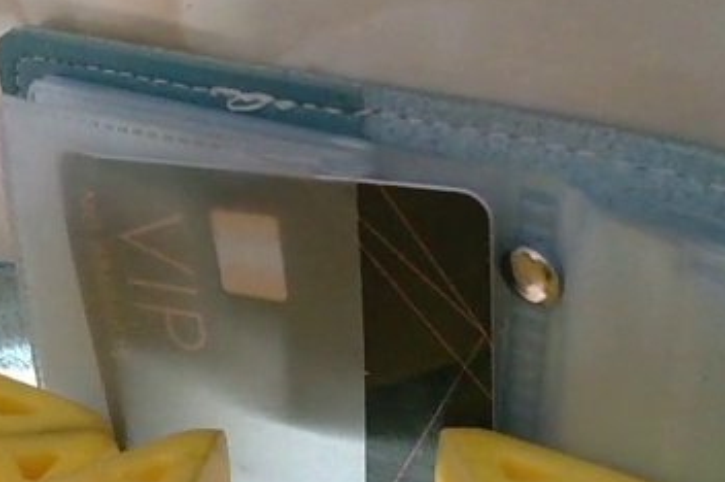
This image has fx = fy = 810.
### Would nudging the round metal snap rightward in the camera's view give it more room from the pale card at pixel (190,279)?
Options: yes | no
yes

### Seen from the camera, does reaching the round metal snap from its left put the hand between the pale card at pixel (190,279) and the round metal snap?
Options: no | yes
yes

